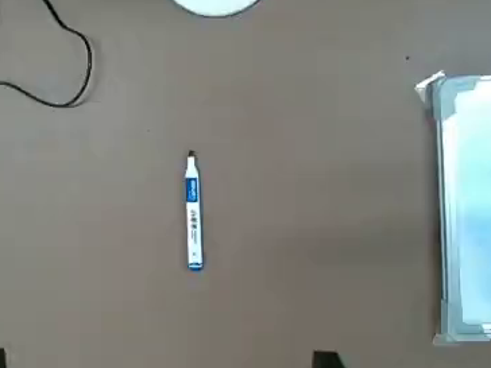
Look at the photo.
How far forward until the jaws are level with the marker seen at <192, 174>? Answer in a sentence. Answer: For the fingertips to be even with the marker seen at <192, 174>, the arm must advance 18 inches.
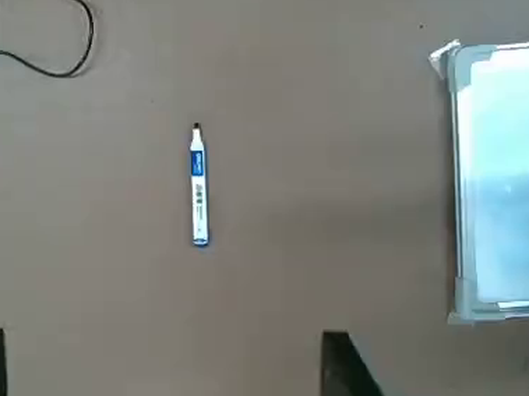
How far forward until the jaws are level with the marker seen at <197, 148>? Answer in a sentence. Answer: For the fingertips to be even with the marker seen at <197, 148>, the arm must advance 17 inches.
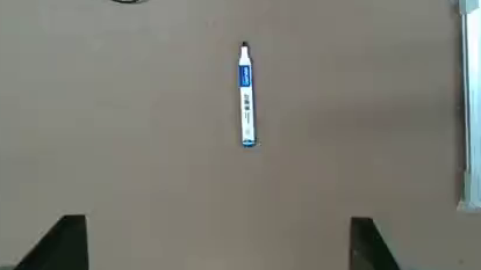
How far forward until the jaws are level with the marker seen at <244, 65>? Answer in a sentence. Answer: For the fingertips to be even with the marker seen at <244, 65>, the arm must advance 17 inches.
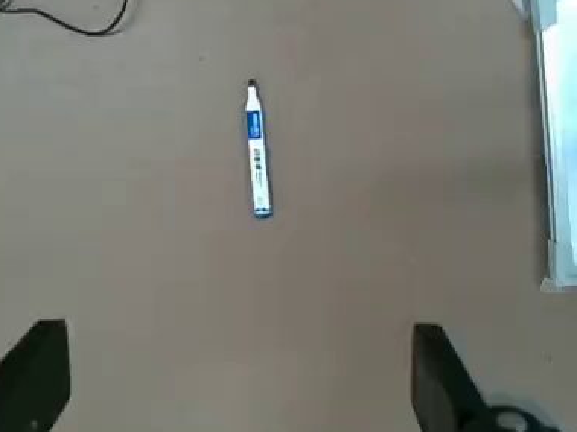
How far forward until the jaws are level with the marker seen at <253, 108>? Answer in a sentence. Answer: For the fingertips to be even with the marker seen at <253, 108>, the arm must advance 17 inches.
